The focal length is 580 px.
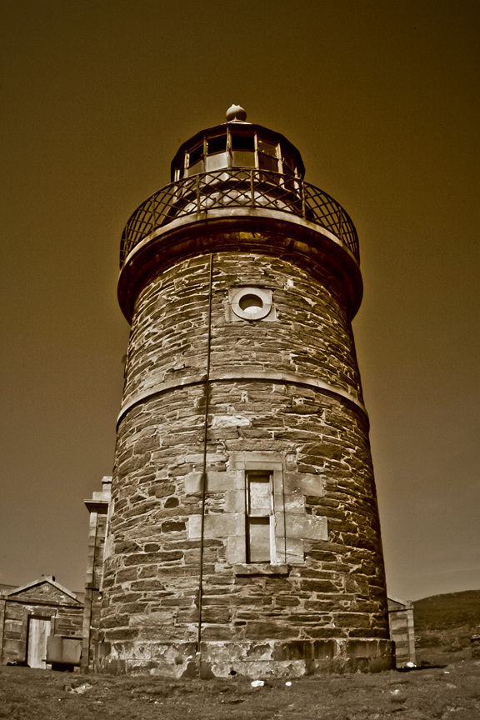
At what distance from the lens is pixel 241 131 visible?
12875 millimetres

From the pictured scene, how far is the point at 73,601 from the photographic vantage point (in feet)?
87.1

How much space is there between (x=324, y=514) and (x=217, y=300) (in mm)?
4019

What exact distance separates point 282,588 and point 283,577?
152 millimetres

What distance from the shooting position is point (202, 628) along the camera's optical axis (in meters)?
7.72

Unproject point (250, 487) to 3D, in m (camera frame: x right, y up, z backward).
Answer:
(0.16, -1.90, -8.70)

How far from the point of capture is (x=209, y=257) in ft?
35.0

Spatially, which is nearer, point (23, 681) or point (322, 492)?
point (23, 681)

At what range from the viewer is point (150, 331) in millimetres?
10734

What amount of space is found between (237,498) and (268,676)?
7.53ft

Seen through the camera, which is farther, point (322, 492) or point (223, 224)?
point (223, 224)

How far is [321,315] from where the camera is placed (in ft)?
35.2

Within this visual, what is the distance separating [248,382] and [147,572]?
3.24 metres

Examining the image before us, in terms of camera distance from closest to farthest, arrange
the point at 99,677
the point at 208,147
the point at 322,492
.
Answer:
the point at 99,677 → the point at 322,492 → the point at 208,147

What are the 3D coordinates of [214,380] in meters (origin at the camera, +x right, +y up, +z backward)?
(-0.41, -0.33, -9.41)

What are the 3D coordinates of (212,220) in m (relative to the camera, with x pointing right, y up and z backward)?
(-0.51, 2.55, -10.62)

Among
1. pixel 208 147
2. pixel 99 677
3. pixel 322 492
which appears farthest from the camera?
pixel 208 147

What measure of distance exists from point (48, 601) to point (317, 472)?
2138 cm

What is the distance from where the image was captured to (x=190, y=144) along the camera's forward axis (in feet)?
43.9

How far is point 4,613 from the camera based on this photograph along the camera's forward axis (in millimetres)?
24703

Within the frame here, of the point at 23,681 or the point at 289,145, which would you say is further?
the point at 289,145

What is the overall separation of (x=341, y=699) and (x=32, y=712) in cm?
310

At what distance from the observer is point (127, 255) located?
11.8 meters
